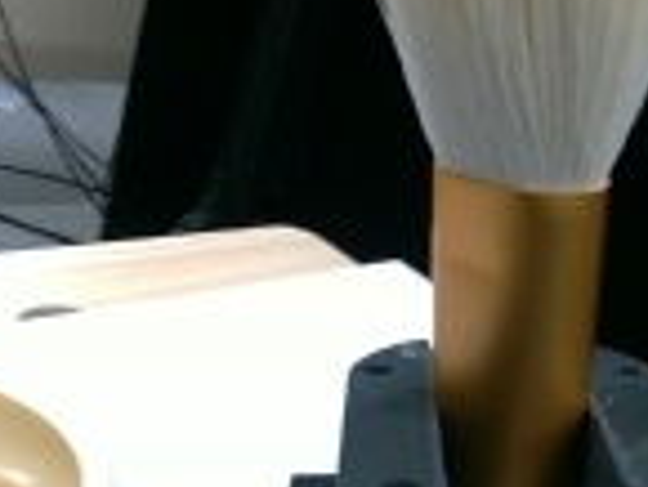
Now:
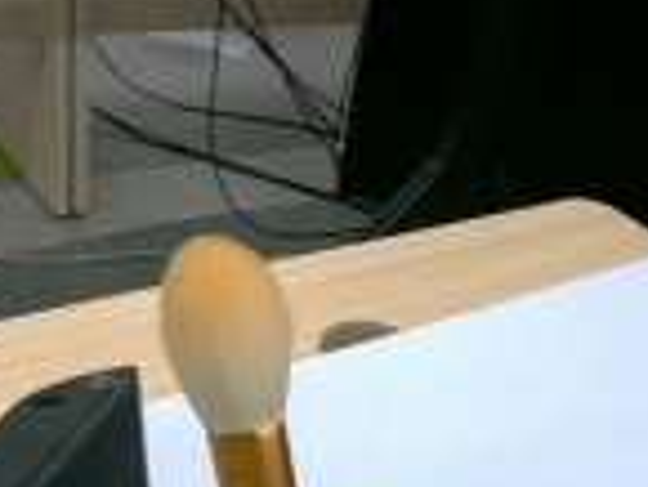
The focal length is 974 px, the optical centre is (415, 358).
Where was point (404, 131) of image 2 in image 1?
[166, 186]
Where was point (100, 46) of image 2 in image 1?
out of view
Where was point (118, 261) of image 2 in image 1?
out of view
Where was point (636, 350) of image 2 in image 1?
[305, 340]
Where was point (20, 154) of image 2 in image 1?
out of view
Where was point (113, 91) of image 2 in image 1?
out of view
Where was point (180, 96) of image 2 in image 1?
out of view
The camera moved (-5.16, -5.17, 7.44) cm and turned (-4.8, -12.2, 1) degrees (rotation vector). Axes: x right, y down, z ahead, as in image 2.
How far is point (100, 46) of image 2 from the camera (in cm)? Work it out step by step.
In image 1: out of view, so can't triangulate
Estimated depth ≈ 216.5 cm
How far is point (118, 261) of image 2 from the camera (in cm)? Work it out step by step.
In image 1: out of view, so can't triangulate
Estimated depth ≈ 157.0 cm
